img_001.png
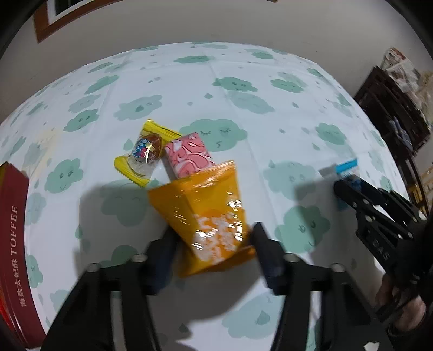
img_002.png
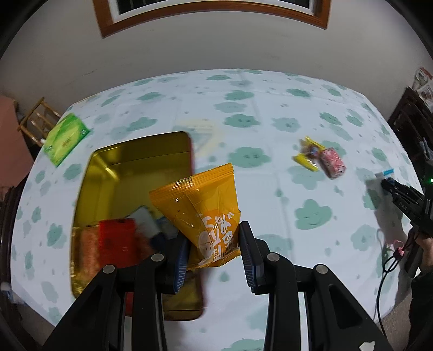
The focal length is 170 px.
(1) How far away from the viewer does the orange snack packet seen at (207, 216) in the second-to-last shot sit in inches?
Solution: 3.9
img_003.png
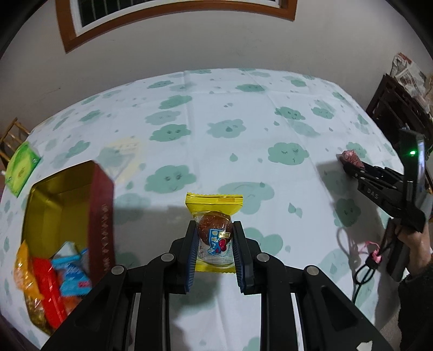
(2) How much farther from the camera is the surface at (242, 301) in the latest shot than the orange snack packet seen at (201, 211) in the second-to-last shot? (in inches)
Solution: 1.9
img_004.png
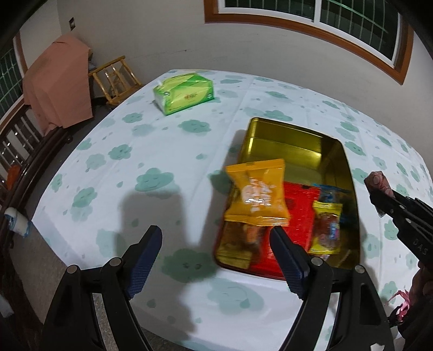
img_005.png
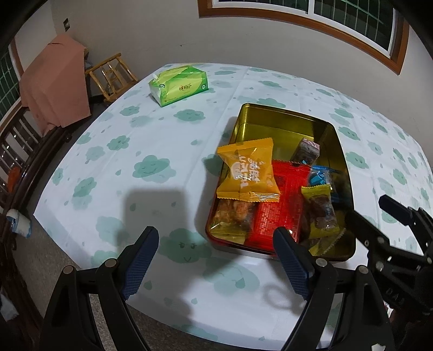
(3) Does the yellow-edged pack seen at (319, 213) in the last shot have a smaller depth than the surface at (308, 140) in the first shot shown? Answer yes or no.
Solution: yes
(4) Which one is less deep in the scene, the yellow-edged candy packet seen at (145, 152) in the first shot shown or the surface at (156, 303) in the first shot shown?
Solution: surface at (156, 303) in the first shot shown
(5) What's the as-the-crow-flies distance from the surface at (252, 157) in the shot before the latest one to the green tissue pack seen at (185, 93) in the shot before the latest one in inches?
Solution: 8.8
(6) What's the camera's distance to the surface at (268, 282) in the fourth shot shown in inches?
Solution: 6.7
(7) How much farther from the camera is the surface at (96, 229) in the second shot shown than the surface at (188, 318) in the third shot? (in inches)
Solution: 1.4
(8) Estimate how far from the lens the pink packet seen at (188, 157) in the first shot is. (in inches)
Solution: 5.0
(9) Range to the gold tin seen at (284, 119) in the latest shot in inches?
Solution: 10.7
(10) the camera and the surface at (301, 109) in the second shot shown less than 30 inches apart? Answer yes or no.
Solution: yes
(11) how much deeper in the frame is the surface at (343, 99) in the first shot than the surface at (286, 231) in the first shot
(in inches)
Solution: 5.8
